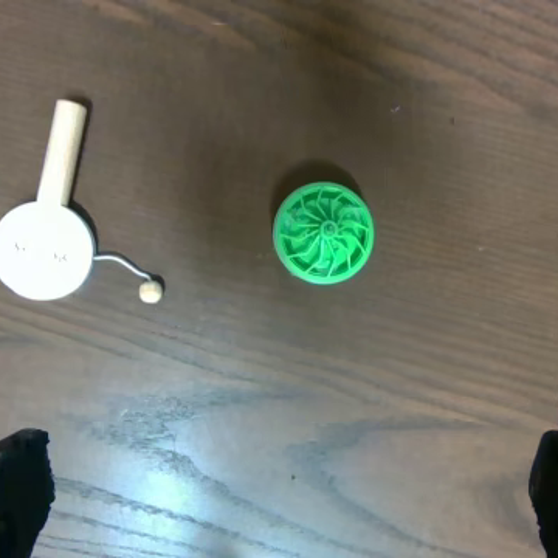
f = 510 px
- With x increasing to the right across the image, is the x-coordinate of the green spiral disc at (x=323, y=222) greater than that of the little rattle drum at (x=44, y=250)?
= yes
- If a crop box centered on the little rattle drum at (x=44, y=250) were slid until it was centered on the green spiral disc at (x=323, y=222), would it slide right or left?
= right
